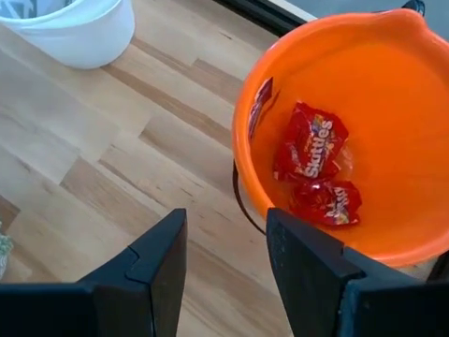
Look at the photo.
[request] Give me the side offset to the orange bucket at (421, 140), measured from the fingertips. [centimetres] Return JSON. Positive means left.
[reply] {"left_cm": -16.1}
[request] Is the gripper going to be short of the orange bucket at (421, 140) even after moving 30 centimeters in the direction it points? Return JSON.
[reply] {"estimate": false}
